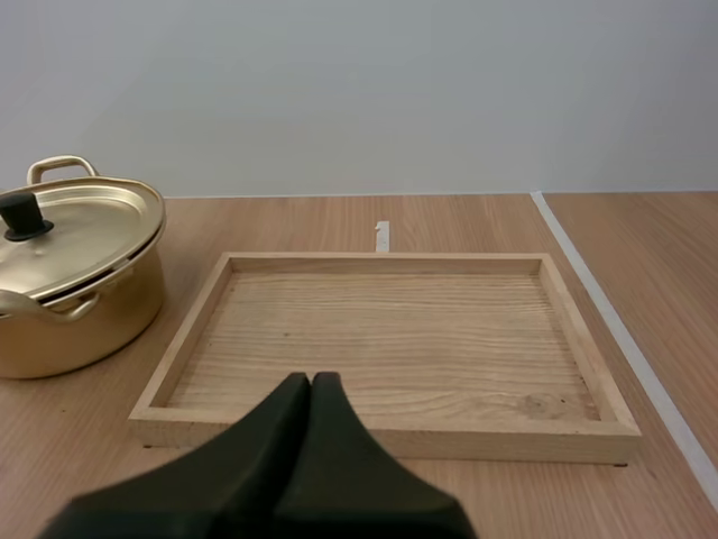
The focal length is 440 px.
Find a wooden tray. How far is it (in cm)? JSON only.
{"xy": [381, 337], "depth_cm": 29.2}
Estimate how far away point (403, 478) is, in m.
0.063
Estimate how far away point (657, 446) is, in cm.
22.9
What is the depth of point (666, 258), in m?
0.363
